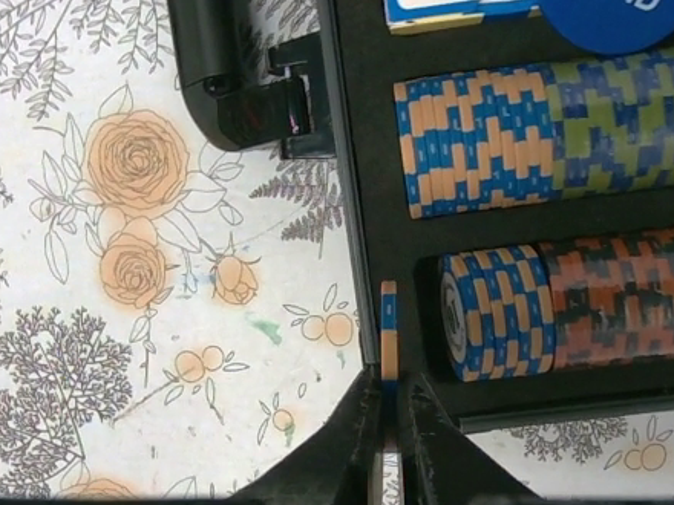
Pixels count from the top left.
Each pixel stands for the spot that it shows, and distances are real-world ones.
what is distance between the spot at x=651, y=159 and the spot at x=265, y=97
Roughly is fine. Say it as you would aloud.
Twelve centimetres.

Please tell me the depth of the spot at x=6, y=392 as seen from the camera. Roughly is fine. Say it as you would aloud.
Twenty-seven centimetres.

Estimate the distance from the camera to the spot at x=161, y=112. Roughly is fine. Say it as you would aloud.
Twenty-six centimetres.

